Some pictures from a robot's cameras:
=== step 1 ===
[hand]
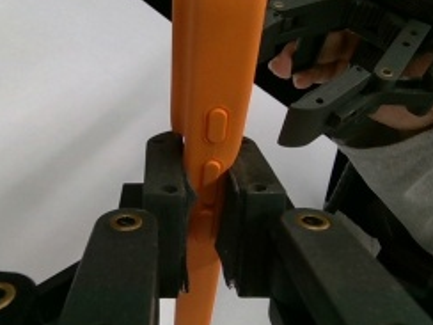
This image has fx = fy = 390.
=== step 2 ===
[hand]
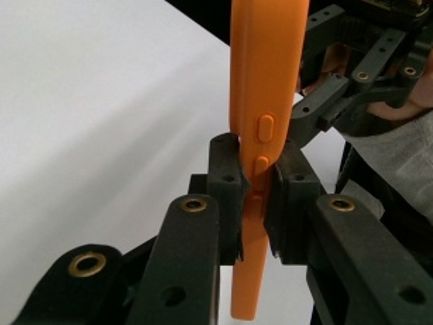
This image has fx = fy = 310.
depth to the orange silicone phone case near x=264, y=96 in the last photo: 8.3 cm
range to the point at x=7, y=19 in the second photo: 32.4 cm
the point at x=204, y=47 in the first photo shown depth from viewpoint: 7.8 cm
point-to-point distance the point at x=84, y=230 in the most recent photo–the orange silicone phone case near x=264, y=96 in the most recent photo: 19.4 cm
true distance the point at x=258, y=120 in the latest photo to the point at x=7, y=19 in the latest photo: 35.7 cm
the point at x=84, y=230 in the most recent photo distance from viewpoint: 22.8 cm
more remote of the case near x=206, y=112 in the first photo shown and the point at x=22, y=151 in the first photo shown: the point at x=22, y=151 in the first photo shown
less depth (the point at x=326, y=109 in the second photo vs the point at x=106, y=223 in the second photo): the point at x=326, y=109 in the second photo
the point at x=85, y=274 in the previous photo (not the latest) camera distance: 5.9 cm
